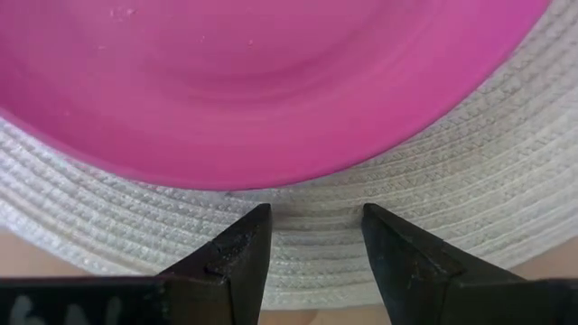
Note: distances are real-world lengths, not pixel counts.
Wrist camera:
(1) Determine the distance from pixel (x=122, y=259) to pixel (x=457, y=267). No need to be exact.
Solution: 11 centimeters
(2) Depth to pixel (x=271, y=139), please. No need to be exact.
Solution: 9 centimeters
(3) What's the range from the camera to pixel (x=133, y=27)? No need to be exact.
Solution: 9 centimeters
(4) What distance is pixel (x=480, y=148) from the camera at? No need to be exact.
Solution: 10 centimeters
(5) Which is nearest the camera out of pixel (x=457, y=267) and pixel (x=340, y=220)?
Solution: pixel (x=457, y=267)
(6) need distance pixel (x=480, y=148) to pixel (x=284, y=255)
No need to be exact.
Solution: 8 centimeters
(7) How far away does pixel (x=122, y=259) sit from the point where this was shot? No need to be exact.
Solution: 11 centimeters
